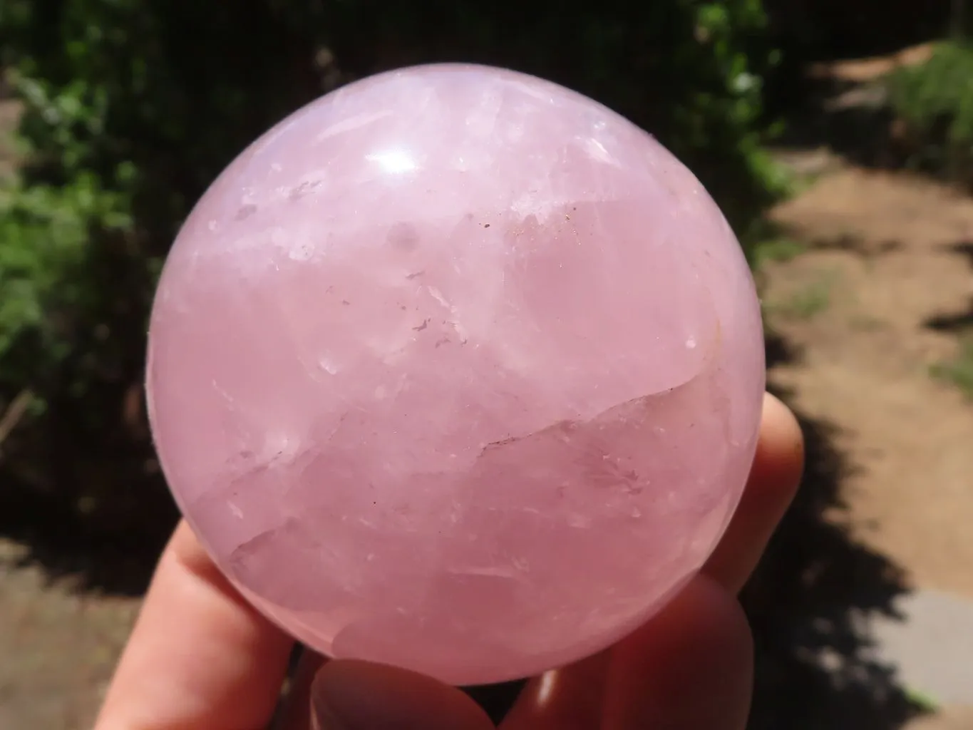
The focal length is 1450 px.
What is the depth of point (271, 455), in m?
0.16
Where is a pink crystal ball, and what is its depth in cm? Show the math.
Position in the image: (455, 372)
Edges: (182, 231), (727, 513)
Apparent size = √((727 - 182)² + (513 - 231)²) = 614 px
True size ≈ 6.8 cm
Depth = focal length · true size / apparent size = 1450 · 6.8 / 614 = 16.1 cm
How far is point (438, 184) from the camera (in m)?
0.16
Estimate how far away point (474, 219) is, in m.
0.16
